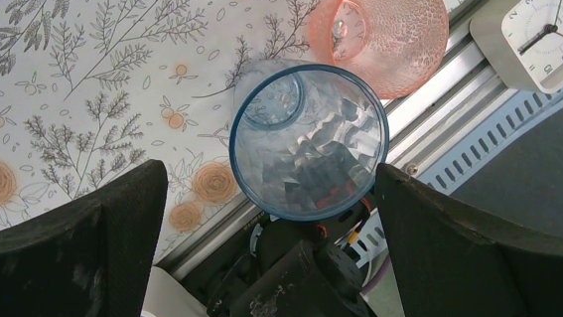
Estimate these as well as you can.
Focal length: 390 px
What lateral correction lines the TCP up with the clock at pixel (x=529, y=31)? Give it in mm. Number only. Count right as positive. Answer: 215
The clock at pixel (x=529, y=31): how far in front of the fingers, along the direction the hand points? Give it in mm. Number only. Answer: 184
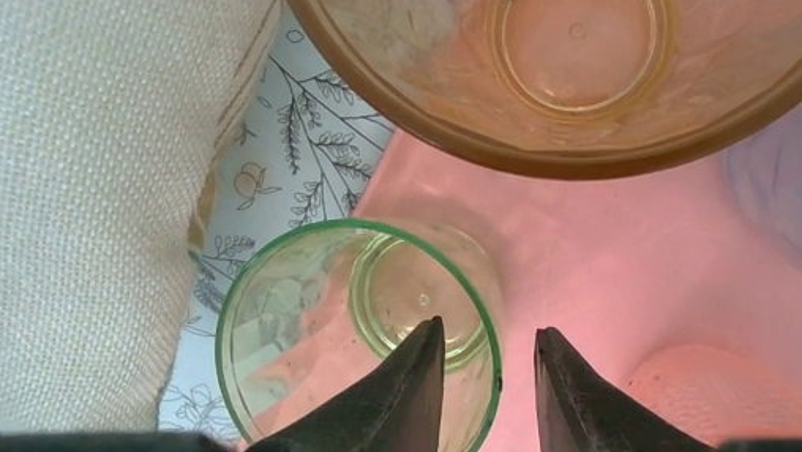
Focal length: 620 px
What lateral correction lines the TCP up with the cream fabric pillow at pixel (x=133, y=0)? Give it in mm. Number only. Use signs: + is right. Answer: -73
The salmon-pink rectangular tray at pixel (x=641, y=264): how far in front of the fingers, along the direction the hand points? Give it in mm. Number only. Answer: 56
